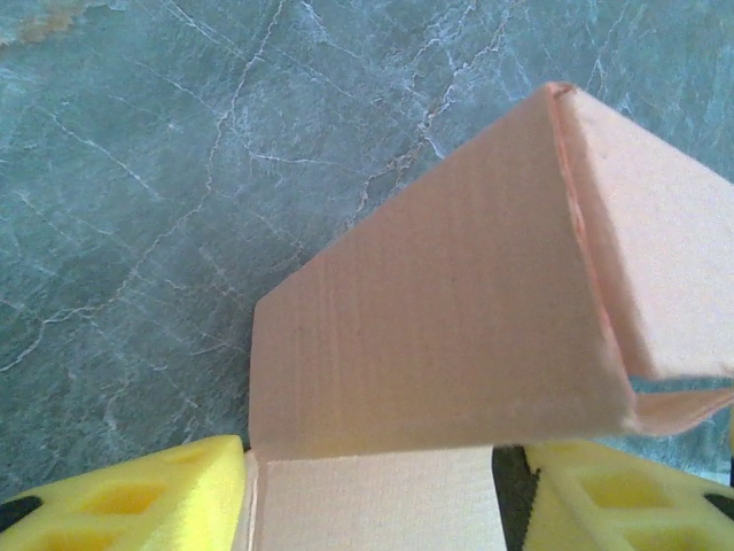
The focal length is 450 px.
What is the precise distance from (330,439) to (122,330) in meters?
0.064

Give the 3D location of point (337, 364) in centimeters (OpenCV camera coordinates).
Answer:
(-0.5, 1.7, 8.7)

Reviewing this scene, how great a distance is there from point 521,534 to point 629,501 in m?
0.021

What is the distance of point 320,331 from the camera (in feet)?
0.311

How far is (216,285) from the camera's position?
0.128 m

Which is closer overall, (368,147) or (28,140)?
(28,140)

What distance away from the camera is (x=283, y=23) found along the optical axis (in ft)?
0.463

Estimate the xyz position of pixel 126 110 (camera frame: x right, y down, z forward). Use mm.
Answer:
(-61, -43, 116)

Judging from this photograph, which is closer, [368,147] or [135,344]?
[135,344]

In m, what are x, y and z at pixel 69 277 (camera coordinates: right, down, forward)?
(-0.071, 0.000, 0.108)

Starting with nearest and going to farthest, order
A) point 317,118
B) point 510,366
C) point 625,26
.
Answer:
point 510,366, point 317,118, point 625,26

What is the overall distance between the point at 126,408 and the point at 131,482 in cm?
5.4

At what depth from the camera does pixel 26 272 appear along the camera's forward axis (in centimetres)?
10.4

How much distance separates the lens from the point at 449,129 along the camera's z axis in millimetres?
180

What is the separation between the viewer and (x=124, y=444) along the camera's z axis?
114mm

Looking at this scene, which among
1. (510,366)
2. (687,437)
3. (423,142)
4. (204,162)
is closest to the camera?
(510,366)

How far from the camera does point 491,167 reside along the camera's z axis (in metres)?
0.063

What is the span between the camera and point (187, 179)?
124 millimetres

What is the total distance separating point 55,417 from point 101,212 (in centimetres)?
5.0

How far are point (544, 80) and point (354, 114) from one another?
4.53 inches

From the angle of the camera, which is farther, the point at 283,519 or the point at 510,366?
the point at 283,519

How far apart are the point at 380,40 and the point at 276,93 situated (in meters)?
0.049

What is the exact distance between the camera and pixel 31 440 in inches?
4.08
